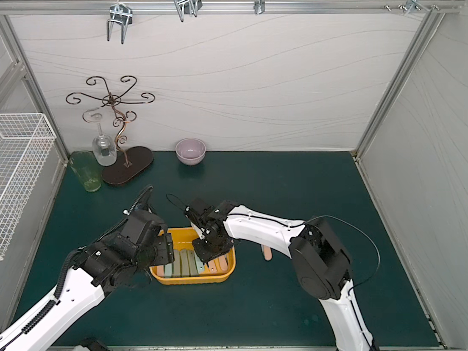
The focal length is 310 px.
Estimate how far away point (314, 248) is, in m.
0.613
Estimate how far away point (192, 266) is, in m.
0.920
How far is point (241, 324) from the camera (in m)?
0.833
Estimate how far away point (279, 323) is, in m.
0.833
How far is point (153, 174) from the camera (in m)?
1.211
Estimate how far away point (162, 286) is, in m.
0.892
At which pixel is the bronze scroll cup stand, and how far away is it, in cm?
(129, 166), 117.9 cm
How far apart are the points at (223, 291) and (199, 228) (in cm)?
23.1
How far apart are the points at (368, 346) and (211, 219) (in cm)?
41.6
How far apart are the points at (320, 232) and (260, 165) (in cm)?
68.3
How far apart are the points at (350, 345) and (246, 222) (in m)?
0.323
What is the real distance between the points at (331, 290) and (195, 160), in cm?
70.6
